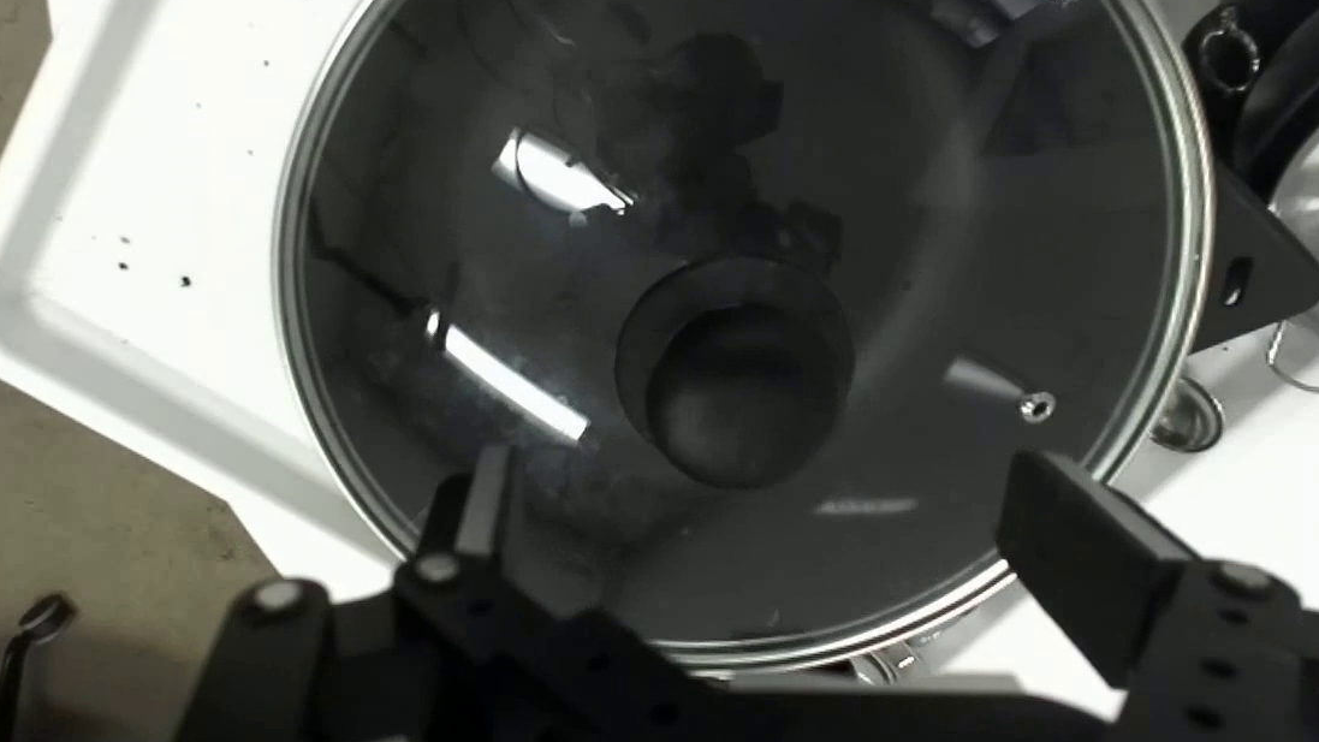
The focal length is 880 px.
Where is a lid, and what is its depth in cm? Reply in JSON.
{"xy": [743, 213], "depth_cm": 31.6}
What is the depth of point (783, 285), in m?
0.198
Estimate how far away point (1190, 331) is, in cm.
23.0
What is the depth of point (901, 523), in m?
0.294
